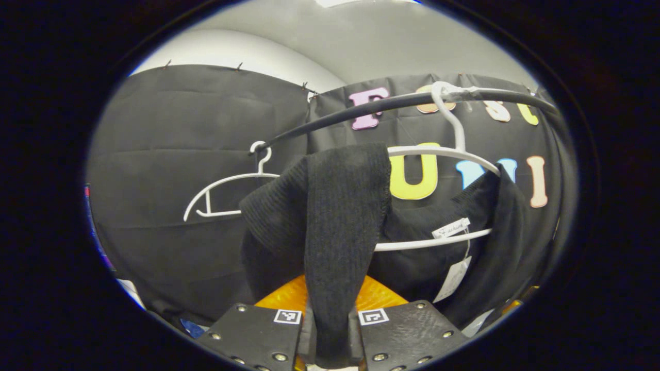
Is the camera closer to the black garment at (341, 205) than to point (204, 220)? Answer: yes
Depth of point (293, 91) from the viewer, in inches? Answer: 50.7in
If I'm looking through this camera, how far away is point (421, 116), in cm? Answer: 77.7cm
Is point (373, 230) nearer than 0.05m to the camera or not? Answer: no
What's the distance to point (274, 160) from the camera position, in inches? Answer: 40.8in
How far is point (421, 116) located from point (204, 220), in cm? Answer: 134.4cm
